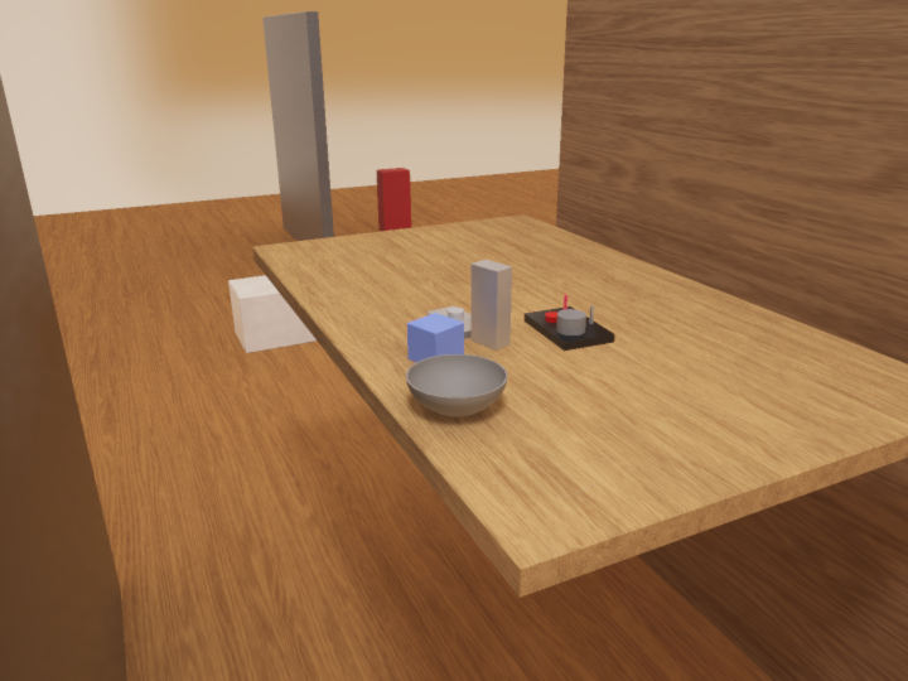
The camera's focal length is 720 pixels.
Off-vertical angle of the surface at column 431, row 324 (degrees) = 88
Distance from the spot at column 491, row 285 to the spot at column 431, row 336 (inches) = 4.0
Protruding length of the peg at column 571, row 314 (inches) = 0.9
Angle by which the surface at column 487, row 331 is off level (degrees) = 90
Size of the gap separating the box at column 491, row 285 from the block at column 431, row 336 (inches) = 1.8
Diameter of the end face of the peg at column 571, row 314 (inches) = 1.4
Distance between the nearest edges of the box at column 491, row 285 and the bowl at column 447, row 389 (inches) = 4.1
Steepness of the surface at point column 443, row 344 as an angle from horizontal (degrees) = 90
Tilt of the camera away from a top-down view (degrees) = 67
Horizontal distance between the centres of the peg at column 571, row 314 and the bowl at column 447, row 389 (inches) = 9.3
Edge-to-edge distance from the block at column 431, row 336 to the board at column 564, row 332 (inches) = 4.8
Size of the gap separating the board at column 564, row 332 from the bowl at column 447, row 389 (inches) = 5.8
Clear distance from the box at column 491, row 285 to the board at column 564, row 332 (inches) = 2.1
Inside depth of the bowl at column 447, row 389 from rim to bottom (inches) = 1.4
